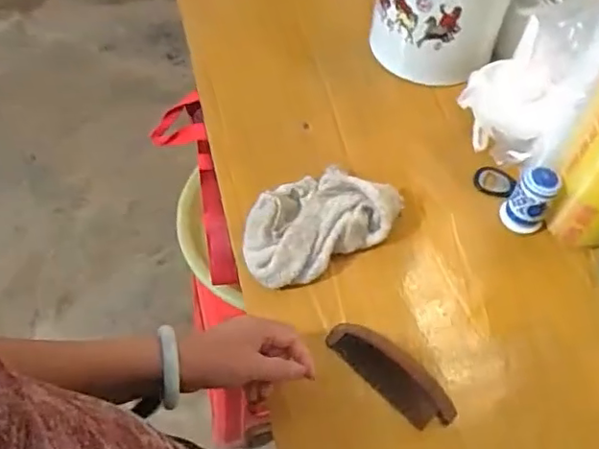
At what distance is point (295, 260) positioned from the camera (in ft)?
2.21

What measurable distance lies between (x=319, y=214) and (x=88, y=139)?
1588 millimetres

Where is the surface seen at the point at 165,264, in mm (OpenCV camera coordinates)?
(-398, 118, 1718)

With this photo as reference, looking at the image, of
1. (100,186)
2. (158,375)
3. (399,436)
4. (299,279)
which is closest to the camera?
(158,375)

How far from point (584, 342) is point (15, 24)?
7.720 feet

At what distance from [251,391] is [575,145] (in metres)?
0.44

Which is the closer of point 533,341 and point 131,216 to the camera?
point 533,341

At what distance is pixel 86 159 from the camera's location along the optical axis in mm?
2030

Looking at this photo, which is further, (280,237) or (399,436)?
(280,237)

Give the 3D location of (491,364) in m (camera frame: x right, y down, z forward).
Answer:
(0.231, 0.169, 0.697)

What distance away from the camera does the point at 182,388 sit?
0.53 m

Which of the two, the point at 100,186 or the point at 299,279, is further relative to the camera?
the point at 100,186

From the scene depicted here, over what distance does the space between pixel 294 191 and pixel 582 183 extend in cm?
33.5

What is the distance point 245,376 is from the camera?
524 millimetres

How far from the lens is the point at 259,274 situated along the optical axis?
660 millimetres

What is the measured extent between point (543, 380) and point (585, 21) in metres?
0.40

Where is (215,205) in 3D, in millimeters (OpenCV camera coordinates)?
(-120, -27, 829)

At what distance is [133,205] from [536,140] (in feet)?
4.49

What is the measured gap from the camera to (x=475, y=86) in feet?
2.41

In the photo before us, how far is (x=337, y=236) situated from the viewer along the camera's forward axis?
67.1 centimetres

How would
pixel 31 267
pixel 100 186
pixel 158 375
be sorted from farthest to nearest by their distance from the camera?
1. pixel 100 186
2. pixel 31 267
3. pixel 158 375

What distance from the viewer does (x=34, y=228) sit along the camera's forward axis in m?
1.76

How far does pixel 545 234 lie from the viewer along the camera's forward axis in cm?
71.6
